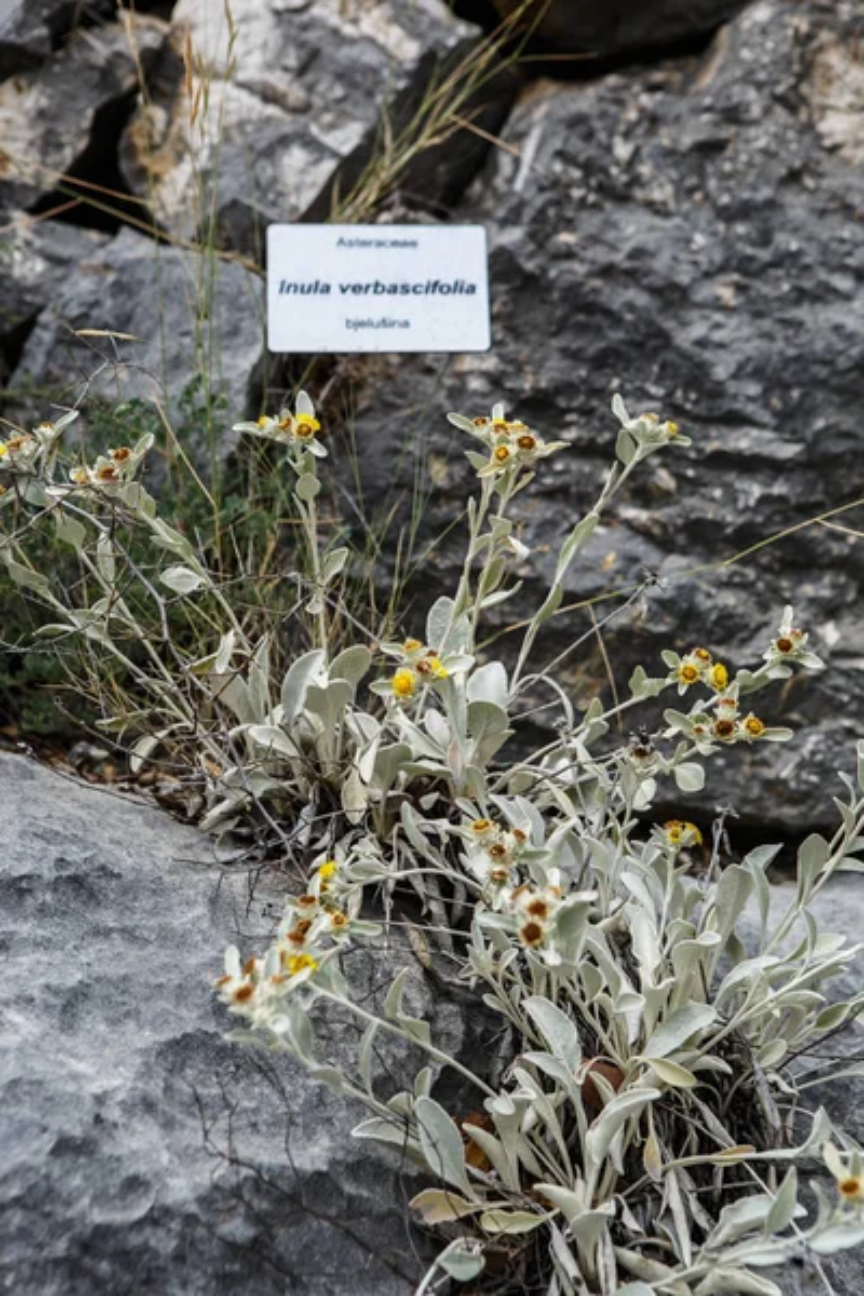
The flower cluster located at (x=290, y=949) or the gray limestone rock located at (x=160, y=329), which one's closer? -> The flower cluster.
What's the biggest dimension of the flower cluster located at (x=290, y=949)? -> ~6 cm.
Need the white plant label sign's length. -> ~11 cm.
